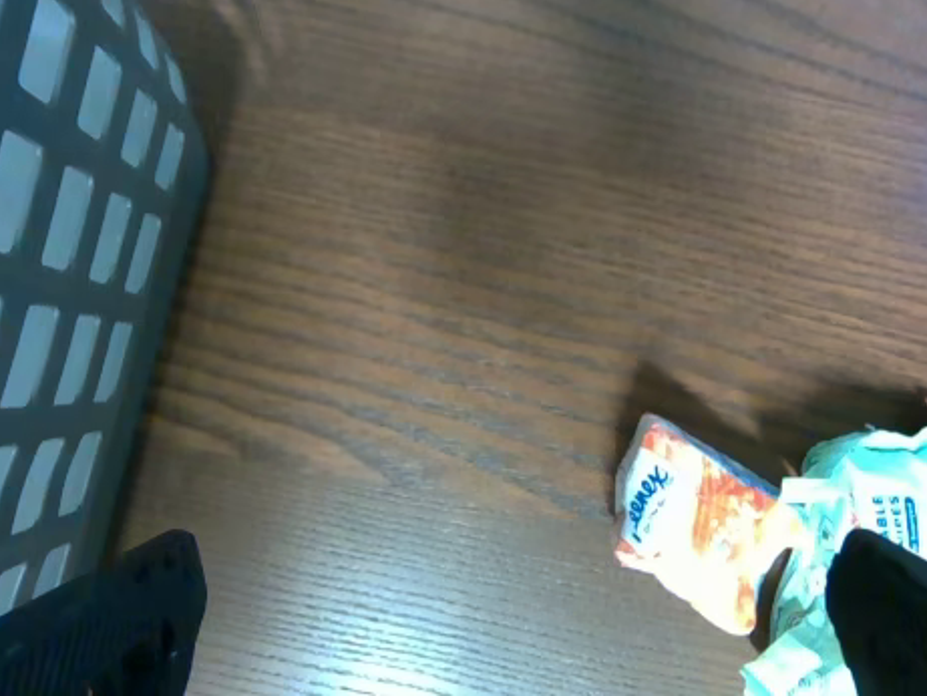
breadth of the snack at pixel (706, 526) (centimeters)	5.7
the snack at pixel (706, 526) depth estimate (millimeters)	215
